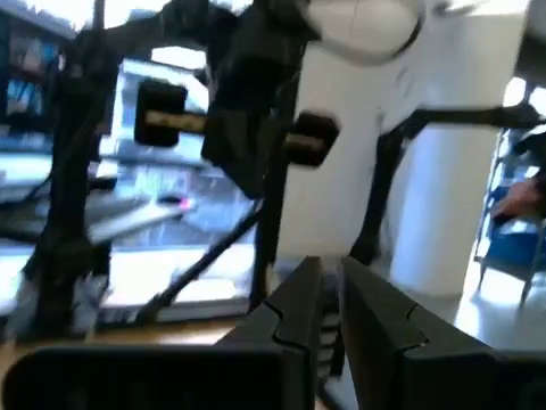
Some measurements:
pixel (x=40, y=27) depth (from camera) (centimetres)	117.1
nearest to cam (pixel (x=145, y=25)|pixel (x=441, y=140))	pixel (x=145, y=25)
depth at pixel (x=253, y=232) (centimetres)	73.8
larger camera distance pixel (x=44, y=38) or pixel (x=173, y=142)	pixel (x=44, y=38)
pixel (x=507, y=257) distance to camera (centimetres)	356.5
